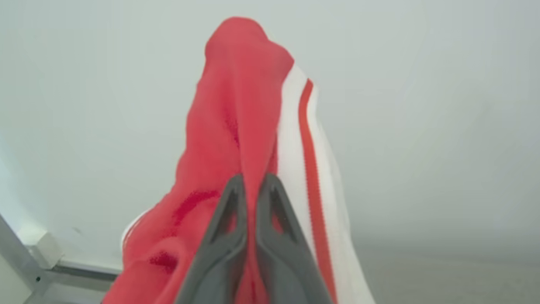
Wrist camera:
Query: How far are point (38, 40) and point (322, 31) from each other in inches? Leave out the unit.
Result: 17.3
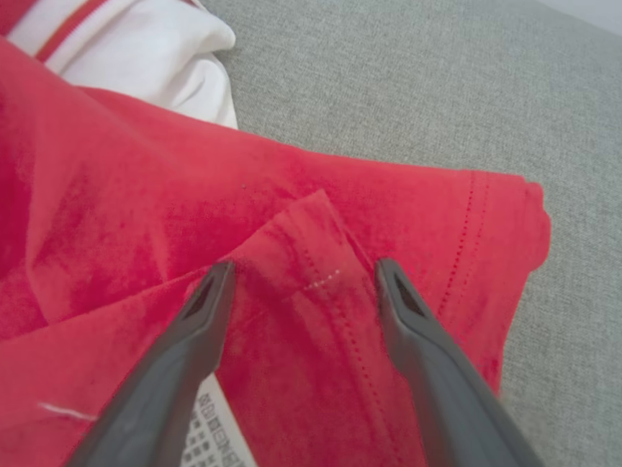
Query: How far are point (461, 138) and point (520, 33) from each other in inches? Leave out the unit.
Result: 4.0
